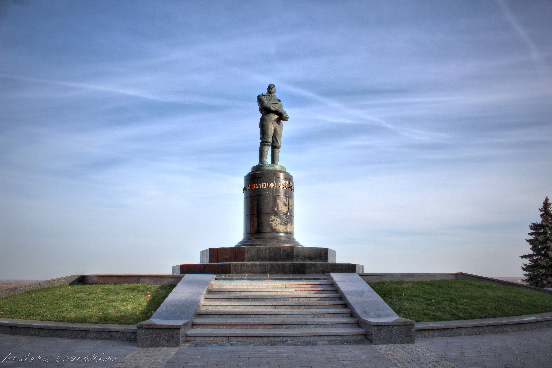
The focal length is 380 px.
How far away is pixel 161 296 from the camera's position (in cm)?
1010

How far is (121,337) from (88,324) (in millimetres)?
963

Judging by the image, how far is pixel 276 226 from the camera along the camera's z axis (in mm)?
15047

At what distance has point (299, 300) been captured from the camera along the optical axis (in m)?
9.54

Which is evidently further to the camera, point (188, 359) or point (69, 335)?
point (69, 335)

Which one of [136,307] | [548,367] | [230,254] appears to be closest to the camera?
[548,367]

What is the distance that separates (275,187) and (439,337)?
8617mm

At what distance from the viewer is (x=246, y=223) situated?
15586 millimetres

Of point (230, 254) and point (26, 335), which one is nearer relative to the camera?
point (26, 335)

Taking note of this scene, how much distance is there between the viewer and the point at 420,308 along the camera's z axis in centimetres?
937

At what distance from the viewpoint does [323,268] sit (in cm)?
1221

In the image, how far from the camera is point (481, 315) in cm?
921

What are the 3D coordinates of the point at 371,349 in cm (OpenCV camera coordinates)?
(177, 308, 706)

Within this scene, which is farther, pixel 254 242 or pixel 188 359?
pixel 254 242

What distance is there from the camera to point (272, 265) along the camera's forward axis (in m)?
12.1

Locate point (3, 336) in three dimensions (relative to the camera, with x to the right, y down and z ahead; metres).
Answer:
(-5.94, 3.33, 8.30)

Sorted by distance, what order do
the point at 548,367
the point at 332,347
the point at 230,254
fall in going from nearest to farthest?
the point at 548,367, the point at 332,347, the point at 230,254

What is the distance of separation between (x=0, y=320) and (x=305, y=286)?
740 centimetres

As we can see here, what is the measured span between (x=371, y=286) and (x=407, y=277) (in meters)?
1.96

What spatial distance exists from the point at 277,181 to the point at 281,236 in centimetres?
220

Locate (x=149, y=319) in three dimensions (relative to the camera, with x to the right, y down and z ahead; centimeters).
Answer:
(-264, 283, 796)

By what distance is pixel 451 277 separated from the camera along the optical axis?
13.5 meters

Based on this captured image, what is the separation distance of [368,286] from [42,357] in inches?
292
